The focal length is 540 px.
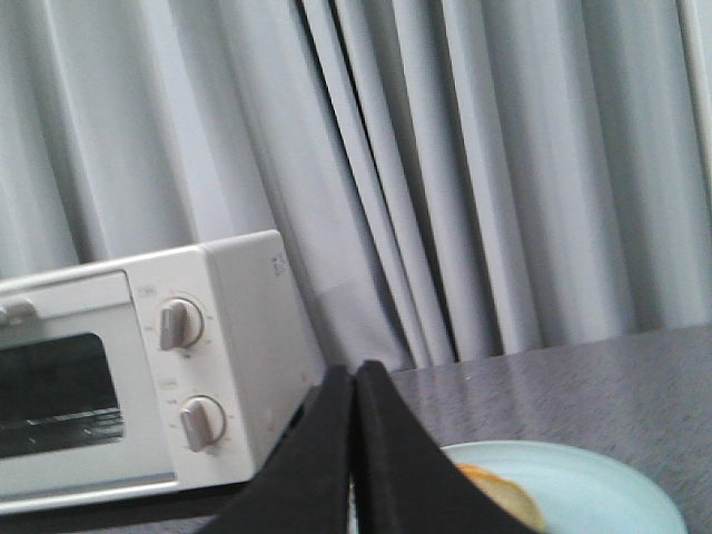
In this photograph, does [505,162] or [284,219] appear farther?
[284,219]

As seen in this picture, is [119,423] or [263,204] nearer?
[119,423]

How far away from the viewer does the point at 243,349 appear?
43.1 centimetres

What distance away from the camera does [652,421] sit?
1.426 ft

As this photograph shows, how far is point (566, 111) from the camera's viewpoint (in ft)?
2.174

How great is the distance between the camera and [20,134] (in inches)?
29.14

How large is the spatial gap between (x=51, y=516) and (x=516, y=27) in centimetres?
70.2

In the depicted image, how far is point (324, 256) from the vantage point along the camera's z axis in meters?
0.730

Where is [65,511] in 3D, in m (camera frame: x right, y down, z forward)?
(-0.250, 0.217, 0.465)

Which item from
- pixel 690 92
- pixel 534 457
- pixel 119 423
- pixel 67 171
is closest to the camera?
pixel 534 457

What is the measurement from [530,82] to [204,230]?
0.455 meters

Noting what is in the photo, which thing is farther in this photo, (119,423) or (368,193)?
(368,193)

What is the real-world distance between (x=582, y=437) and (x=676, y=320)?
336 mm

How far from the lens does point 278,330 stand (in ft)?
1.706

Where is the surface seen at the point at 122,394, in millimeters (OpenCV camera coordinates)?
(-184, 108, 425)

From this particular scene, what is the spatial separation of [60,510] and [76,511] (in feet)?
0.047

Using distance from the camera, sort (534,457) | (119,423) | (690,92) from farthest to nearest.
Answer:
(690,92) > (119,423) > (534,457)

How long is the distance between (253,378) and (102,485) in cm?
14.1

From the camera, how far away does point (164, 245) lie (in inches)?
29.88

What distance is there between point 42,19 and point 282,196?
394 millimetres

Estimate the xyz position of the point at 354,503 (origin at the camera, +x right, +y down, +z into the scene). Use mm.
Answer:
(-1, 43, 96)

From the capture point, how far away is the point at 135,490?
422 mm

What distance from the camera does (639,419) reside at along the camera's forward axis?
0.442 meters
